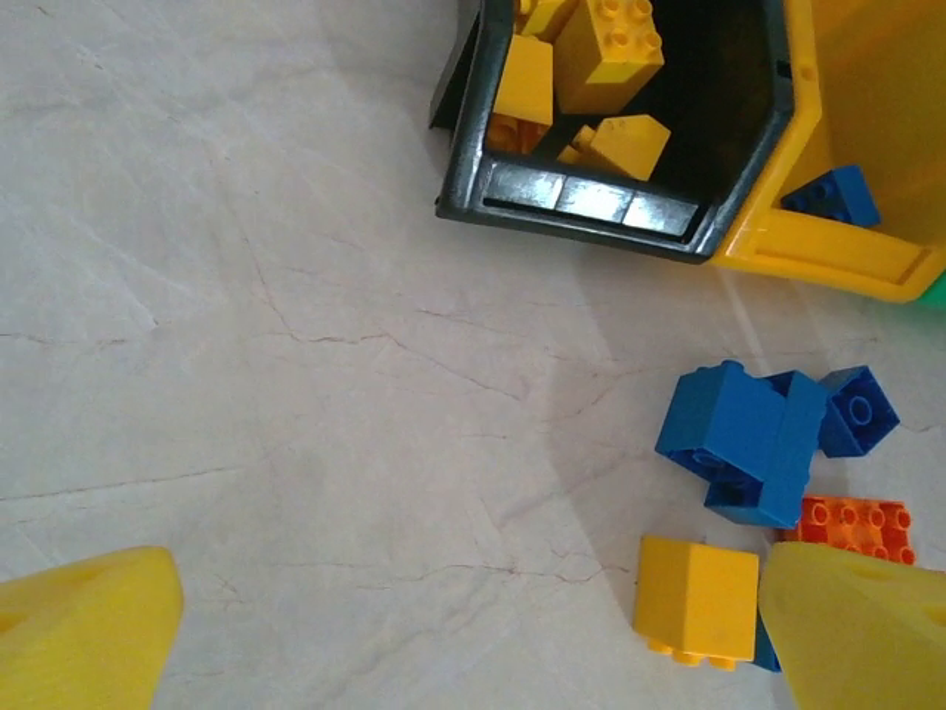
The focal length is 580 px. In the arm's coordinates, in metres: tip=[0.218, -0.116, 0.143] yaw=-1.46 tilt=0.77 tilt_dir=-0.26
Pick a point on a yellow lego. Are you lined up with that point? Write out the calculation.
Yellow lego: at (698, 590)
Spot straight below the gripper: (350, 539)
Error right in the image ≈ 0.121 m
Error up in the image ≈ -0.018 m
Image right, in the arm's axes = (cos(yaw), sin(yaw)) = (cos(-1.46), sin(-1.46)) = (0.111, -0.994)
Image up, in the arm's axes = (-sin(yaw), cos(yaw)) = (0.994, 0.111)
Move = error right × image right + error up × image up = 0.121 × (0.111, -0.994) + (-0.018) × (0.994, 0.111) = (-0.004, -0.122) m
Goal = tip + move = (0.218, -0.116) + (-0.004, -0.122) = (0.214, -0.238) m
Length of the move = √((-0.004)² + (-0.122)²) = 0.122 m
Lined up (within 0.02 m)? 0.122 ≥ 0.02, so no
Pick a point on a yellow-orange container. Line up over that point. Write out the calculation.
Yellow-orange container: at (868, 58)
Spot straight below the gripper: (350, 539)
Error right in the image ≈ 0.261 m
Error up in the image ≈ 0.247 m
Image right, in the arm's axes = (cos(yaw), sin(yaw)) = (cos(-1.46), sin(-1.46)) = (0.111, -0.994)
Image up, in the arm's axes = (-sin(yaw), cos(yaw)) = (0.994, 0.111)
Move = error right × image right + error up × image up = 0.261 × (0.111, -0.994) + 0.247 × (0.994, 0.111) = (0.274, -0.232) m
Goal = tip + move = (0.218, -0.116) + (0.274, -0.232) = (0.492, -0.348) m
Length of the move = √(0.274² + (-0.232)²) = 0.359 m
Lined up to begin with (within 0.02 m)? 0.359 ≥ 0.02, so no
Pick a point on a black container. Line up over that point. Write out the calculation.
Black container: at (720, 92)
Spot straight below the gripper: (350, 539)
Error right in the image ≈ 0.134 m
Error up in the image ≈ 0.177 m
Image right, in the arm's axes = (cos(yaw), sin(yaw)) = (cos(-1.46), sin(-1.46)) = (0.111, -0.994)
Image up, in the arm's axes = (-sin(yaw), cos(yaw)) = (0.994, 0.111)
Move = error right × image right + error up × image up = 0.134 × (0.111, -0.994) + 0.177 × (0.994, 0.111) = (0.191, -0.114) m
Goal = tip + move = (0.218, -0.116) + (0.191, -0.114) = (0.409, -0.230) m
Length of the move = √(0.191² + (-0.114)²) = 0.222 m
Lined up to begin with (within 0.02 m)? 0.222 ≥ 0.02, so no
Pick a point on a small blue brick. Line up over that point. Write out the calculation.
Small blue brick: at (862, 417)
Spot straight below the gripper: (350, 539)
Error right in the image ≈ 0.230 m
Error up in the image ≈ 0.051 m
Image right, in the arm's axes = (cos(yaw), sin(yaw)) = (cos(-1.46), sin(-1.46)) = (0.111, -0.994)
Image up, in the arm's axes = (-sin(yaw), cos(yaw)) = (0.994, 0.111)
Move = error right × image right + error up × image up = 0.230 × (0.111, -0.994) + 0.051 × (0.994, 0.111) = (0.076, -0.223) m
Goal = tip + move = (0.218, -0.116) + (0.076, -0.223) = (0.294, -0.339) m
Length of the move = √(0.076² + (-0.223)²) = 0.236 m
Lined up to begin with (within 0.02 m)? 0.236 ≥ 0.02, so no
